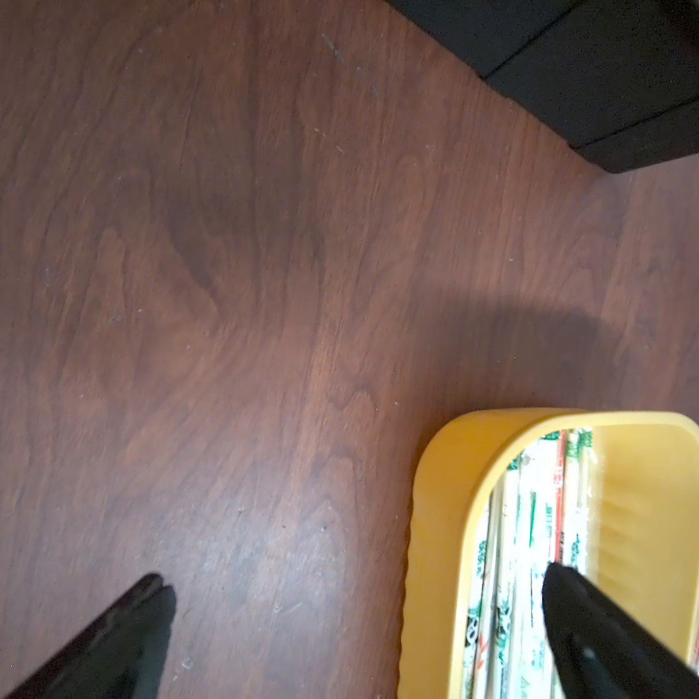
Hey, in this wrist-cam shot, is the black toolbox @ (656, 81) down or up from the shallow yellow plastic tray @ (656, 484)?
up
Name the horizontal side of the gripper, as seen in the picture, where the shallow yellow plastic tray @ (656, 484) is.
right
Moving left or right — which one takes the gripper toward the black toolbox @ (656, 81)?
right
